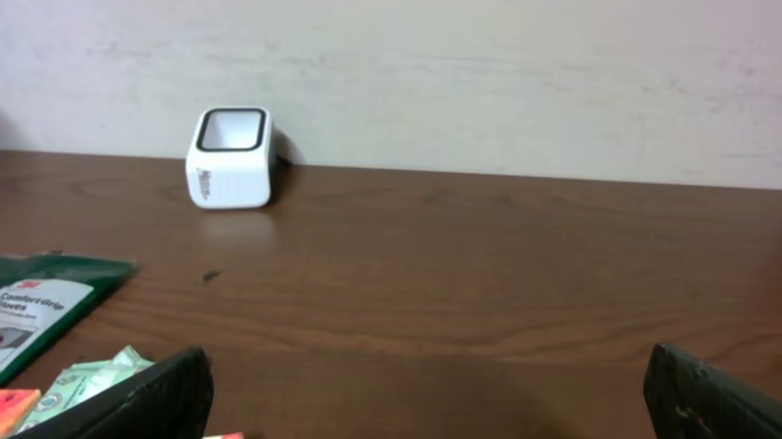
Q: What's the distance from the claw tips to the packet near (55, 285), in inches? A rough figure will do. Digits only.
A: 15
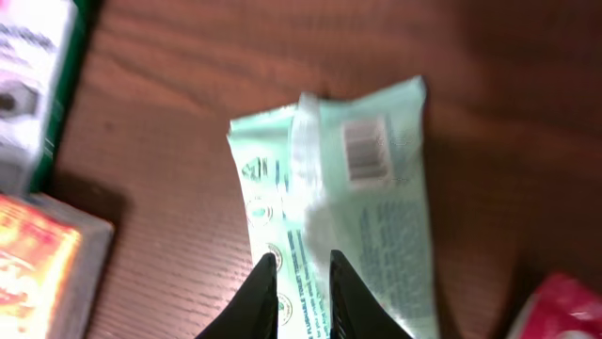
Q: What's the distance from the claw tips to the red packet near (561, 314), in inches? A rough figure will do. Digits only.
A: 4
